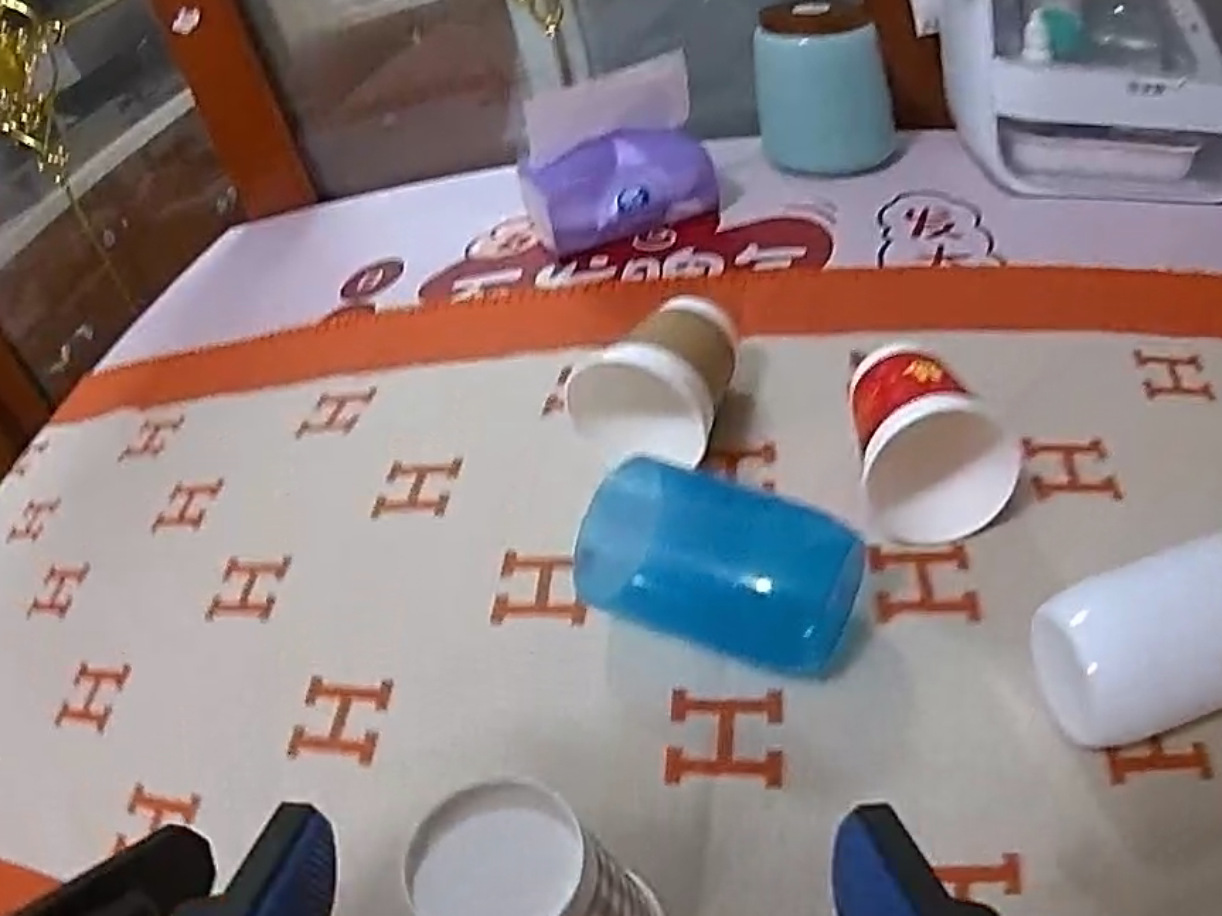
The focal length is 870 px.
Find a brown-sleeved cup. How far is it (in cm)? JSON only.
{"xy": [653, 399], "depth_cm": 41.3}
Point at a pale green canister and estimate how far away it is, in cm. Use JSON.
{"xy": [823, 88], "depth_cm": 56.8}
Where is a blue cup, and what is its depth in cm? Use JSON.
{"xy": [724, 584], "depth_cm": 32.6}
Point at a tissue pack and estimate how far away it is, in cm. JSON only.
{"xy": [618, 180], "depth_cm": 58.9}
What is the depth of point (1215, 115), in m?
0.441
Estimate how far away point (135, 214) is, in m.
1.545
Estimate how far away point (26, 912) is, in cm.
12.6
